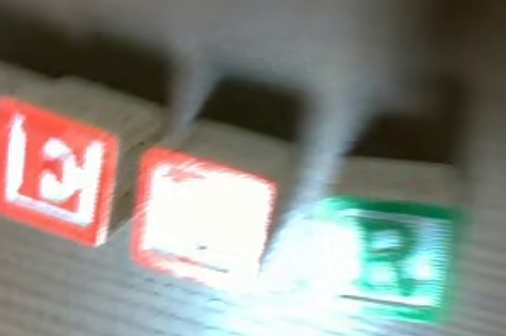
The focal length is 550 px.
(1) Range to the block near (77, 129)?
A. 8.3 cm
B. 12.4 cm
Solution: B. 12.4 cm
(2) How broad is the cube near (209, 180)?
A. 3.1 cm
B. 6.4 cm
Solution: A. 3.1 cm
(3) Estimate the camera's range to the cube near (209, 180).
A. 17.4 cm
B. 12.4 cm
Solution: B. 12.4 cm
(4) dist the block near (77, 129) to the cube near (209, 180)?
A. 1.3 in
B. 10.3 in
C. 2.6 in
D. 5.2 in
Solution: A. 1.3 in
